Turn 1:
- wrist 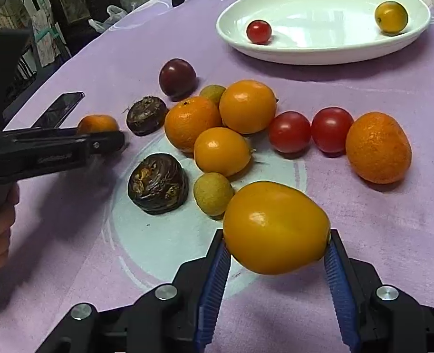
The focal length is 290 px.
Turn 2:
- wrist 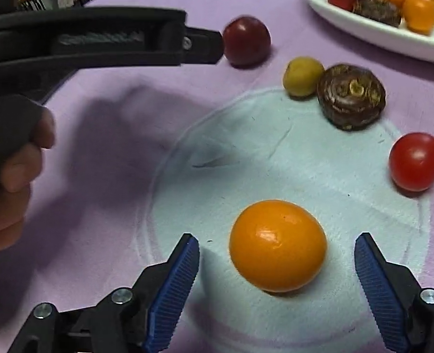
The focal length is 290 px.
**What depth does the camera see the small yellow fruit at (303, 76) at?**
Looks like 16.9 cm.

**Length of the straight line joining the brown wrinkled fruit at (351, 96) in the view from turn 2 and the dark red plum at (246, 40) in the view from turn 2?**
9.1 cm or so.

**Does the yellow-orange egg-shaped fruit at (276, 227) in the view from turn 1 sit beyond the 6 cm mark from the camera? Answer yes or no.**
yes

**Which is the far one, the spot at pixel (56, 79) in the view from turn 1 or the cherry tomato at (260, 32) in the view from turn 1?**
That would be the spot at pixel (56, 79) in the view from turn 1.

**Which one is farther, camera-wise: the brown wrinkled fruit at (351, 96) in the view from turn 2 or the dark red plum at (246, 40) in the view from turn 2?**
The dark red plum is further.

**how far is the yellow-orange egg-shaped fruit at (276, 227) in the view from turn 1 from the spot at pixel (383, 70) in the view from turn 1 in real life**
About 21.6 cm apart.

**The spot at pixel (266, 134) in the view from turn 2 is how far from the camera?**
I'd estimate 17.3 cm.

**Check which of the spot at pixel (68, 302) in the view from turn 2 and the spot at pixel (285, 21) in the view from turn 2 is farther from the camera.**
The spot at pixel (285, 21) in the view from turn 2 is the farther one.

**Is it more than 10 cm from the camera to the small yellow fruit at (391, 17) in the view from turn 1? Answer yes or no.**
yes

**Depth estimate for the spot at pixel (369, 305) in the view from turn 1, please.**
Its depth is about 6.8 cm.

